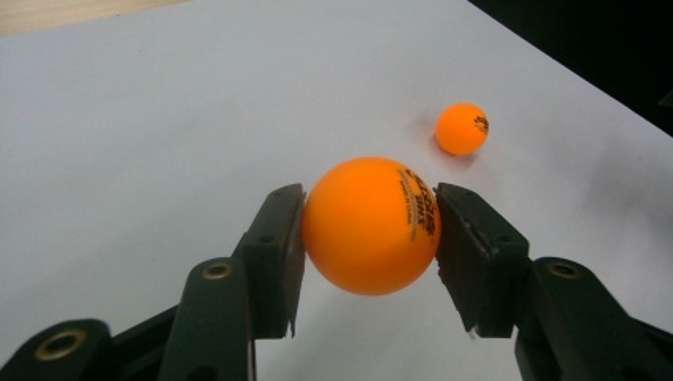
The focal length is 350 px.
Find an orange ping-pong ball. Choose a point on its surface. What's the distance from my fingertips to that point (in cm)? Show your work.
Where the fingertips would meet: pixel (366, 213), depth ≈ 11.4 cm
Orange ping-pong ball: pixel (370, 224), depth ≈ 7.4 cm
Forward = object depth − fingertip depth = 7.4 − 11.4 = -4.0 cm
Right of the fingertips ≈ -0.2 cm
Down from the fingertips ≈ 0.0 cm
Distance = √(forward² + right² + down²) = √((-4.0)² + (-0.2)² + 0.0²) = 4.0 cm
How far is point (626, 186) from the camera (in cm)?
32.3
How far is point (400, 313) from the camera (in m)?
0.198
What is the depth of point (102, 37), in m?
0.255
